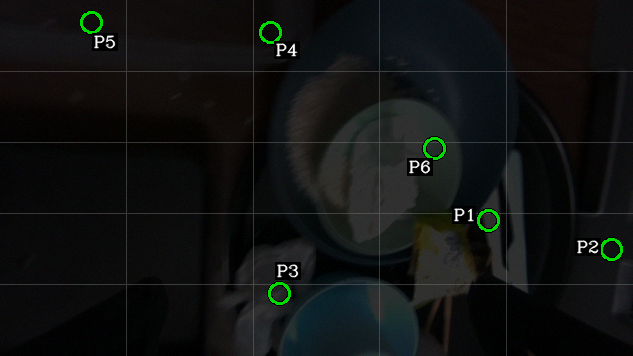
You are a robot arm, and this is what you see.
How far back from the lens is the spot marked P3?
24.8 cm
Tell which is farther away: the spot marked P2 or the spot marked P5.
the spot marked P2
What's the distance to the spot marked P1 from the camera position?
31.9 cm
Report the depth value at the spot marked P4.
25.5 cm
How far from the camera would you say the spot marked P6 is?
25.7 cm
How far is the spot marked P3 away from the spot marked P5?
23.9 cm
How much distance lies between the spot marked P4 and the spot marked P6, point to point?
16.1 cm
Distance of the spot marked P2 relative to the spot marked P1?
12.7 cm
